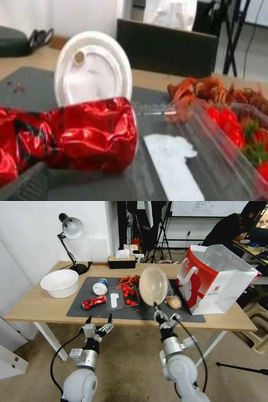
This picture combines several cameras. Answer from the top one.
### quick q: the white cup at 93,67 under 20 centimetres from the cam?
no

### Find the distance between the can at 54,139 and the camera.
approx. 23.0 centimetres

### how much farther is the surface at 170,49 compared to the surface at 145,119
approx. 26.3 centimetres

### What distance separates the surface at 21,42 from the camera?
approx. 61.3 centimetres

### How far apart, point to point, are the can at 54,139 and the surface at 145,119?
approx. 18.6 centimetres

